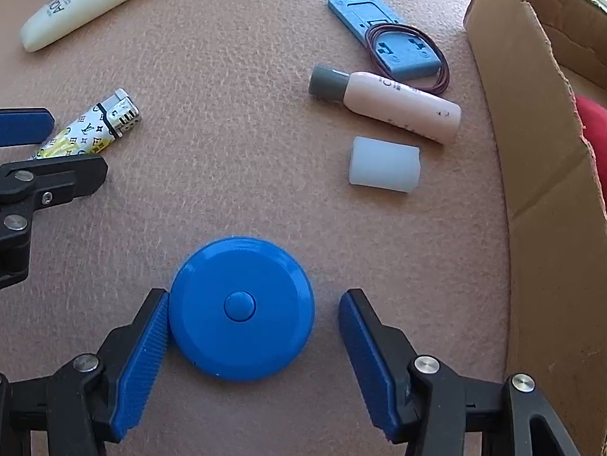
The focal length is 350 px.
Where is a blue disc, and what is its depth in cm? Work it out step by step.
Position in the image: (242, 304)
Endpoints: (168, 308), (314, 308)
Size in pixels = 314 − 168 = 146 px
Physical size ≈ 4.7 cm
Depth = focal length × physical size ÷ size in pixels = 350 × 4.7 ÷ 146 = 11.3 cm
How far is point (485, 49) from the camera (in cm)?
15.0
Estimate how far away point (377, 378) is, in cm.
7.5
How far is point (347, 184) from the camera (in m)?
0.14
